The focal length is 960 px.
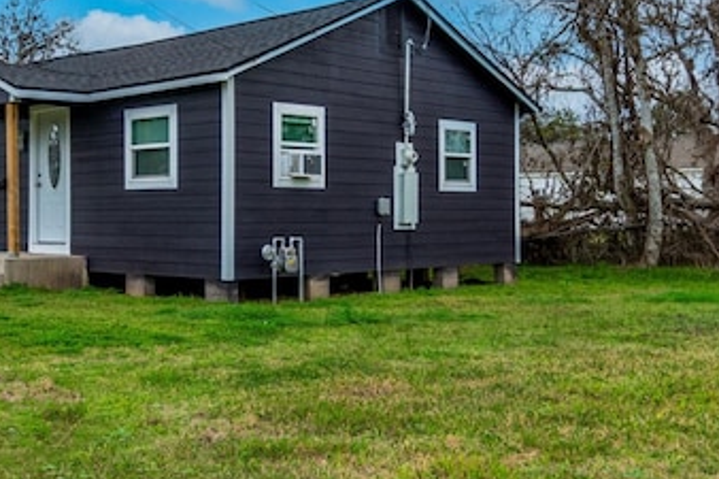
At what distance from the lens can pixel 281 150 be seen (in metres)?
10.9

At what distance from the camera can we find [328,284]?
1160 cm

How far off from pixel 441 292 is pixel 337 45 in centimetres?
334

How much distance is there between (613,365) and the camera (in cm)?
640

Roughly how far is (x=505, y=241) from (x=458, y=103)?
2.23m

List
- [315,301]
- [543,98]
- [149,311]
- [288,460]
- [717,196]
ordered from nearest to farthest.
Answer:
[288,460], [149,311], [315,301], [717,196], [543,98]

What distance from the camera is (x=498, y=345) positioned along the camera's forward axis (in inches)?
285

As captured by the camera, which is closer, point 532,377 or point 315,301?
point 532,377

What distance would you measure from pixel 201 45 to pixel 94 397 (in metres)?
8.08

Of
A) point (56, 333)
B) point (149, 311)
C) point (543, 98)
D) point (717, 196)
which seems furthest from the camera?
point (543, 98)

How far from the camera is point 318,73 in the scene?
37.1ft

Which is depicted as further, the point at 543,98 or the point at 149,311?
the point at 543,98

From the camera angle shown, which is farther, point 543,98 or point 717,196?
point 543,98

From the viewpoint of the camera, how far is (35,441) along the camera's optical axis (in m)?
4.16

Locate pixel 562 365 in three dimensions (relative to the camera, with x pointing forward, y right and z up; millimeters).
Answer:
(6378, 1278, -788)

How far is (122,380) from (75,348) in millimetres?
1351

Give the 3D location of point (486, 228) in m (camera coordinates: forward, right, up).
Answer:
(13.97, 1.78, 0.16)

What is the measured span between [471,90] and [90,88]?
17.4 feet

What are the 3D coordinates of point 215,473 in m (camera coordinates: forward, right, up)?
(3.75, -0.56, -0.90)

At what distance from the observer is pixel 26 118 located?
12521 millimetres

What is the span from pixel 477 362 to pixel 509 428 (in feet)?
6.01

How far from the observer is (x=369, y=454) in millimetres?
4109

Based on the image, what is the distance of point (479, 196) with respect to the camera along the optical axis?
13858mm
